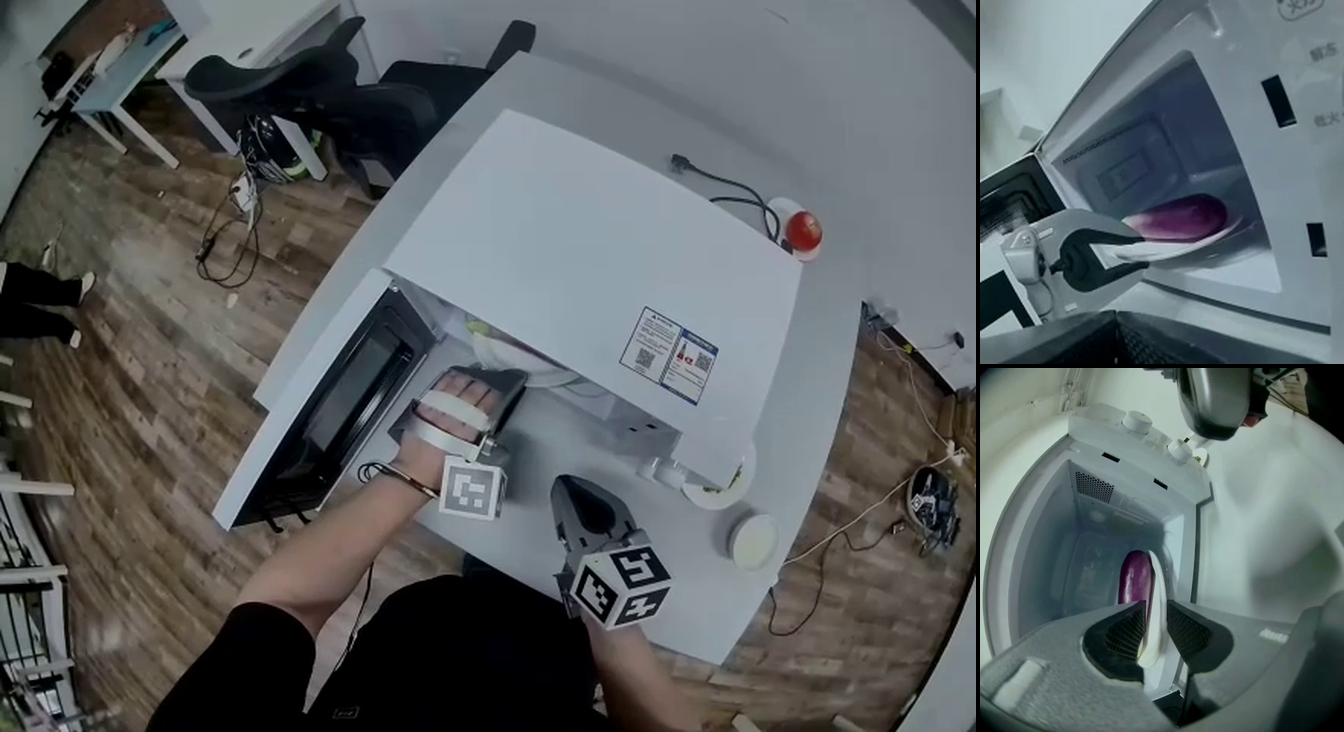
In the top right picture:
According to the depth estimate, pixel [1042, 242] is 17 centimetres from the camera.
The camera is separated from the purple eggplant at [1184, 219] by 24 centimetres.
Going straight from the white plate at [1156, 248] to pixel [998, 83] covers 265 centimetres.
